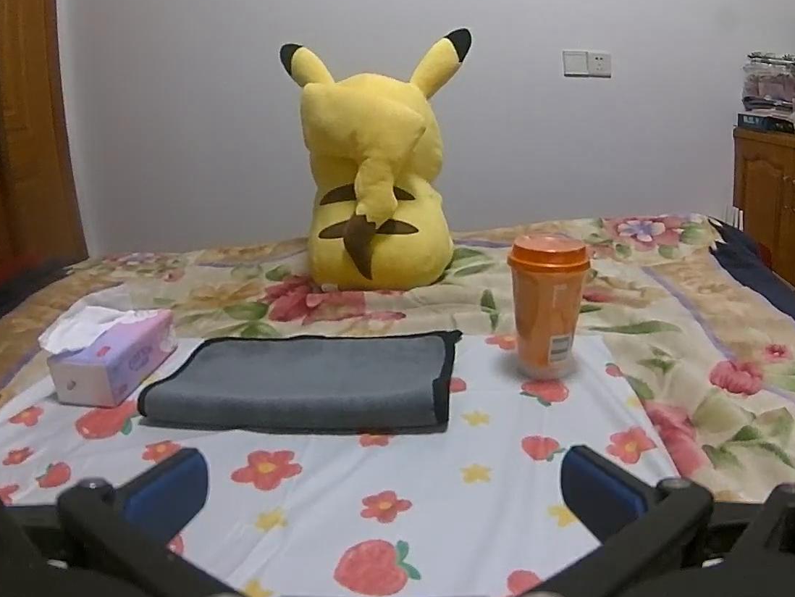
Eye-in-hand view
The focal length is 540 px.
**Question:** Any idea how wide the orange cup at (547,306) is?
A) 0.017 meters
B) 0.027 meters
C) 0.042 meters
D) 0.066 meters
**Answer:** D)

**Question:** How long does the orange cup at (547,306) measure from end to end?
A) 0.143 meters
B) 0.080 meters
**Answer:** A)

